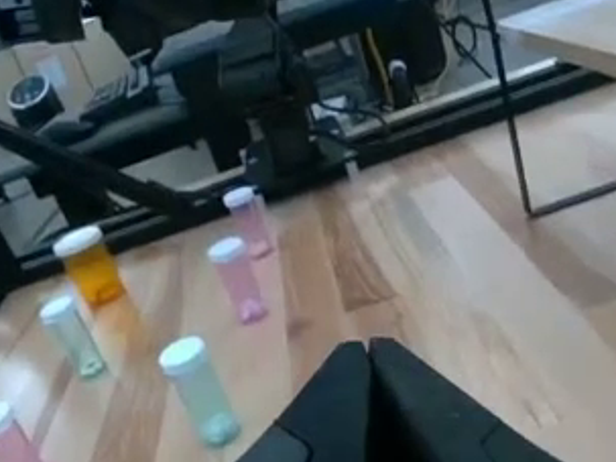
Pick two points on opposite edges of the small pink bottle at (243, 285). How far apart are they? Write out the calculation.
Physical span ≈ 6.8 cm
Edge pixels: (221, 239), (260, 318)
Span in pixels = sqrt((260 - 221)^2 + (318 - 239)^2) = 88 px
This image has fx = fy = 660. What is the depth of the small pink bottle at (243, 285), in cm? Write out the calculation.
Depth = focal length * physical span / span in pixels = 660 * 6.8 / 88 = 51.0 cm
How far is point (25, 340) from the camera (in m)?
0.612
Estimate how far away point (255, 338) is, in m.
0.477
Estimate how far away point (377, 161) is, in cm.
73.3
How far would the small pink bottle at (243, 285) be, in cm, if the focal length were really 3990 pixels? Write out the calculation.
Depth = focal length * physical span / span in pixels = 3990 * 6.8 / 88 = 308.3 cm
